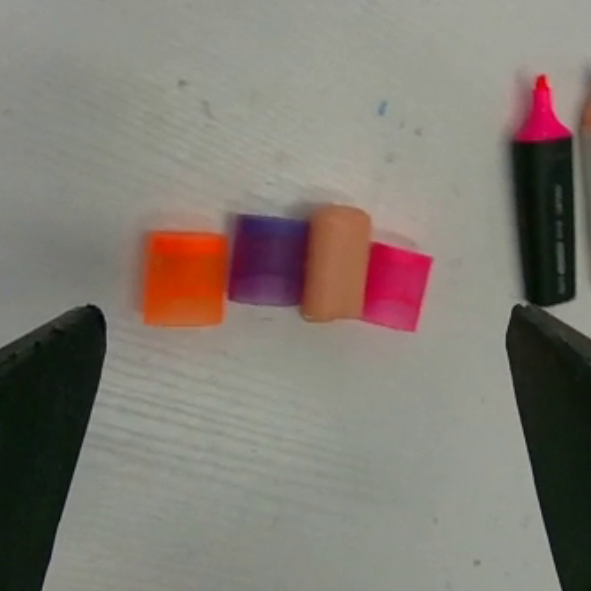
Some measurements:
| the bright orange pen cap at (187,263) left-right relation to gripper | left |
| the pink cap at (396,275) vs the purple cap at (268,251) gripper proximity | the purple cap |
